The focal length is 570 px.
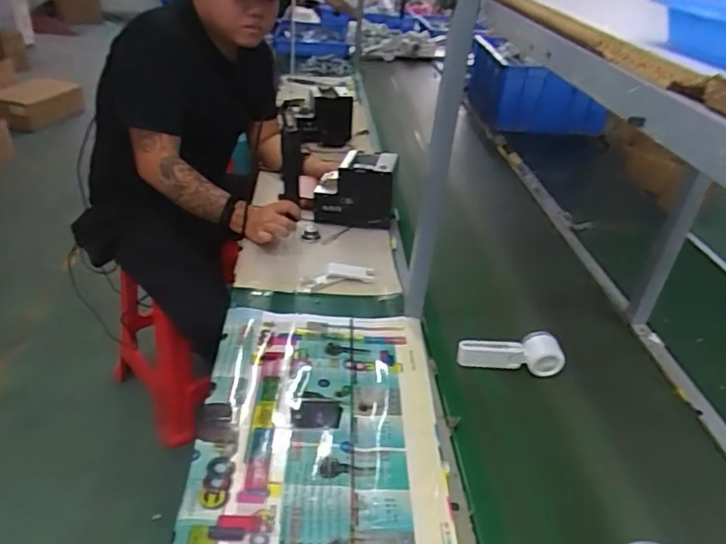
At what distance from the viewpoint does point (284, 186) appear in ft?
5.00

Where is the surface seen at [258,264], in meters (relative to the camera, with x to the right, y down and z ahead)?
(-0.212, -0.016, 1.152)

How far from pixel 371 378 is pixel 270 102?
0.83m

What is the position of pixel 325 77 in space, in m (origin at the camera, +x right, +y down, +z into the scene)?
(-0.163, -0.838, 2.458)

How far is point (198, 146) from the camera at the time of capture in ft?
5.22

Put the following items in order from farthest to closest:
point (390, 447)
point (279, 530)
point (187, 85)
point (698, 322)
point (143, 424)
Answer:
point (143, 424) > point (187, 85) > point (698, 322) > point (390, 447) > point (279, 530)

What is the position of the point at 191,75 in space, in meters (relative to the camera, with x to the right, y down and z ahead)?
(-0.409, -0.470, 1.360)

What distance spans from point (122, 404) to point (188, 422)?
0.791 ft

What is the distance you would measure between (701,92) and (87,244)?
1.43m

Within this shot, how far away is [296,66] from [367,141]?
1.03m

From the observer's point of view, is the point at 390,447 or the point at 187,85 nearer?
the point at 390,447

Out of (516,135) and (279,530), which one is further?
(516,135)

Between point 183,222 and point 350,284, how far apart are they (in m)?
0.55

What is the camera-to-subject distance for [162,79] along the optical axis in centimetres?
139.4

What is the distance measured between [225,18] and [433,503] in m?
1.02

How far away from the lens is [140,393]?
5.431 ft

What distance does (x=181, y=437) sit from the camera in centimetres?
157.4

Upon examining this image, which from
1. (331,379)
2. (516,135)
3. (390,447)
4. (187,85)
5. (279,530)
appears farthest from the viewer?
(516,135)

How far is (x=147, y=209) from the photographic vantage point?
1449 mm

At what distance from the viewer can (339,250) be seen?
122.9 cm

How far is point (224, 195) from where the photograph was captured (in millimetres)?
1213

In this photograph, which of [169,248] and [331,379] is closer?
[331,379]

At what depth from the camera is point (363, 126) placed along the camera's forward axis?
5.947ft
